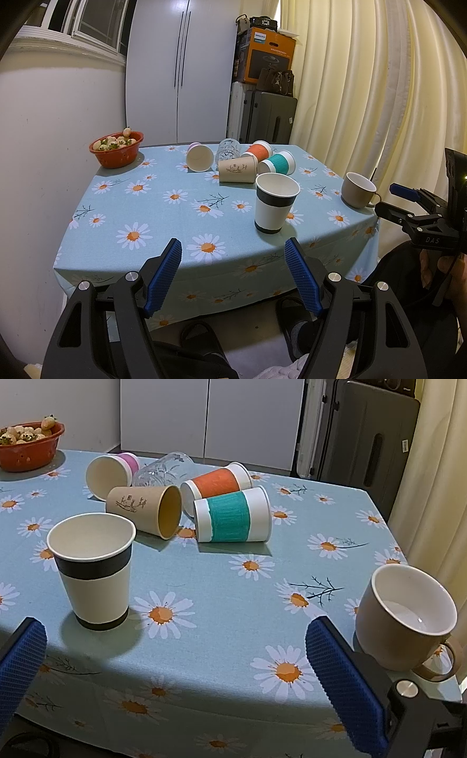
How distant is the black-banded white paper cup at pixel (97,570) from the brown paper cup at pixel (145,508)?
168 millimeters
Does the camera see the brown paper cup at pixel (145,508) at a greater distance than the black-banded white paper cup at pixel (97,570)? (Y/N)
Y
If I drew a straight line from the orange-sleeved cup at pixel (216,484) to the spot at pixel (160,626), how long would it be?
235 millimeters
